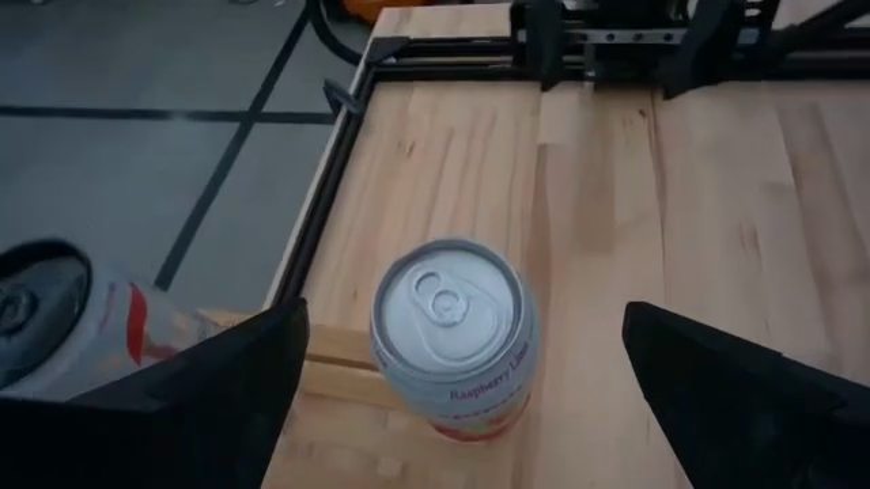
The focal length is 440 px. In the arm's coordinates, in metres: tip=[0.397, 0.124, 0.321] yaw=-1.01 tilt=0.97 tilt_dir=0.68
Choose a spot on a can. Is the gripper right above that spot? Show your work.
Can: pixel (454, 311)
Going straight down, the gripper lands at: (492, 382)
Error right in the picture ≈ -0.011 m
Error up in the picture ≈ 0.022 m
Picture right, in the arm's axes = (cos(yaw), sin(yaw)) = (cos(-1.01), sin(-1.01)) = (0.532, -0.847)
Picture up, in the arm's axes = (-sin(yaw), cos(yaw)) = (0.847, 0.532)
Move = error right · picture right + error up · picture up = -0.011 · (0.532, -0.847) + 0.022 · (0.847, 0.532) = (0.013, 0.021) m
Target = tip + move = (0.397, 0.124) + (0.013, 0.021) = (0.410, 0.145) m
Distance to move = √(0.013² + 0.021²) = 0.025 m
Lined up (within 0.02 m)? 0.025 ≥ 0.02, so no
